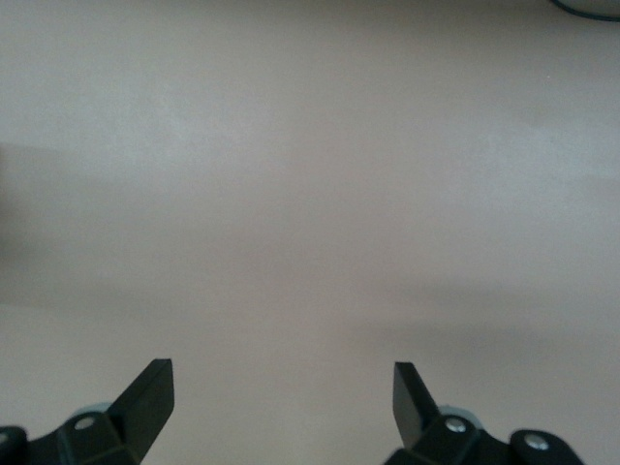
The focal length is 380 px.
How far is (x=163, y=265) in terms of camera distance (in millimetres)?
582

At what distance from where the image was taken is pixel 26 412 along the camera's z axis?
2.002ft

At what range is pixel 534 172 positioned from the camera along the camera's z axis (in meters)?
0.559

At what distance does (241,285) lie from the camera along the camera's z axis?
583 millimetres

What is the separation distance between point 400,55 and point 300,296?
389 millimetres

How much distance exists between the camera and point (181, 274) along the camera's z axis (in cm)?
58.3

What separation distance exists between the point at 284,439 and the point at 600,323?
53.6cm

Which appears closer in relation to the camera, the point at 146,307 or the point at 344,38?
the point at 344,38

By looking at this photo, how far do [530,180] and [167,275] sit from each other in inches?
22.60

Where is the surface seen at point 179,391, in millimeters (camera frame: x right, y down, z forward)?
(-215, 256, 604)

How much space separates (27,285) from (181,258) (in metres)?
0.252

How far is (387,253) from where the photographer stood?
575 millimetres

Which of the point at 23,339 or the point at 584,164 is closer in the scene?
the point at 584,164

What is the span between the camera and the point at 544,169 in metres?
0.558

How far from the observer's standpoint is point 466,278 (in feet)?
1.895

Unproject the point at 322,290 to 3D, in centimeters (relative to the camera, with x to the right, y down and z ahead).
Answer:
(1.5, 8.7, 58.3)

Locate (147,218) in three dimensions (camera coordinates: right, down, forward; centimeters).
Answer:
(-25.3, -2.4, 57.4)

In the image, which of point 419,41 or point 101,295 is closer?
point 419,41

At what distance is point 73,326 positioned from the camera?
1.949 feet

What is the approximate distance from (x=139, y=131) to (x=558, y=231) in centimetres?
65.3

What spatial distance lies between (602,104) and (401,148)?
301 millimetres
